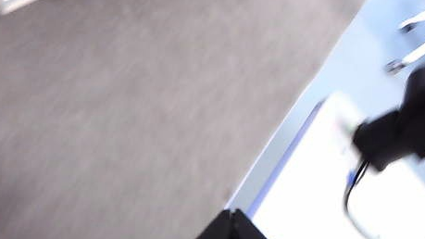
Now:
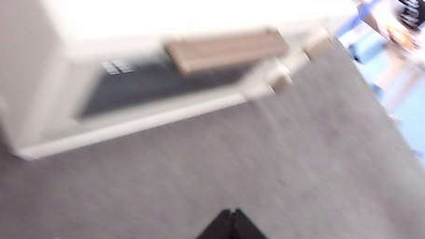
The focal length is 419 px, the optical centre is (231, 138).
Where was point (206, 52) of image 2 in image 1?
out of view
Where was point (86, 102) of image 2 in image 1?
out of view
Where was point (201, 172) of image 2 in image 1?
out of view
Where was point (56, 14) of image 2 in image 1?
out of view
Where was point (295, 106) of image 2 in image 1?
out of view
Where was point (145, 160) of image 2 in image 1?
out of view
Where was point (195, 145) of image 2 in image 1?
out of view
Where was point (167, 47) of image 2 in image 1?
out of view
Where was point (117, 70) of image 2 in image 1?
out of view
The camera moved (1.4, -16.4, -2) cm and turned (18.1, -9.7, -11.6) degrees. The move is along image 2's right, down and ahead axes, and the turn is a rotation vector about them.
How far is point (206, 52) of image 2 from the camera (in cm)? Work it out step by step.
Match in image 1: out of view, so can't triangulate
Depth by eye ≈ 33.7 cm
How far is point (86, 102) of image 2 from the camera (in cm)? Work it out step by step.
Match in image 1: out of view, so can't triangulate
Depth by eye ≈ 35.2 cm
